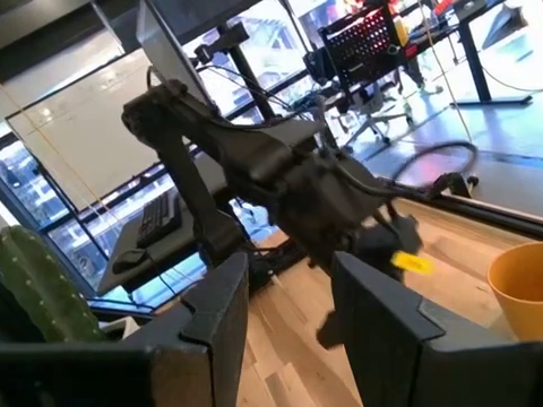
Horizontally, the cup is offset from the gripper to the right.
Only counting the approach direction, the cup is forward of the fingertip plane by 0.201 meters.
